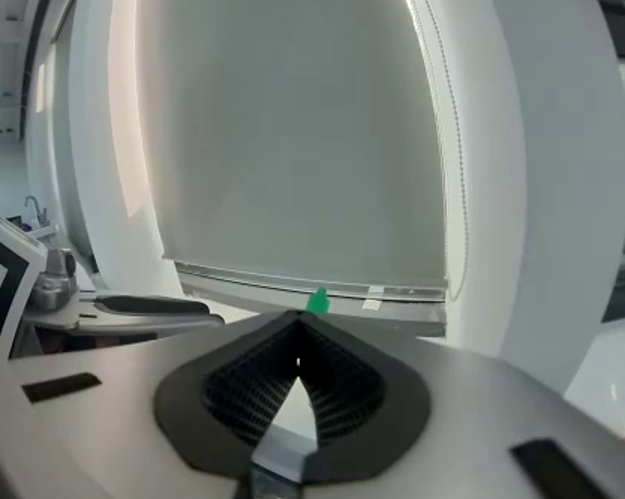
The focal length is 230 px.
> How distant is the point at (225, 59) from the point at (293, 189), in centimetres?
30.7 cm
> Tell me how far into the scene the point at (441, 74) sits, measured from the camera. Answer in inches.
7.7 in
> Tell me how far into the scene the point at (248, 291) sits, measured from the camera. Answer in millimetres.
736 mm
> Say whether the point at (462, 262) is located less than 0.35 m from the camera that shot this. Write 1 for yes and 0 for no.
1
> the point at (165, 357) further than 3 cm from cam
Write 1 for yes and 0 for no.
1
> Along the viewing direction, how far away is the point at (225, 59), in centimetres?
33.2 cm
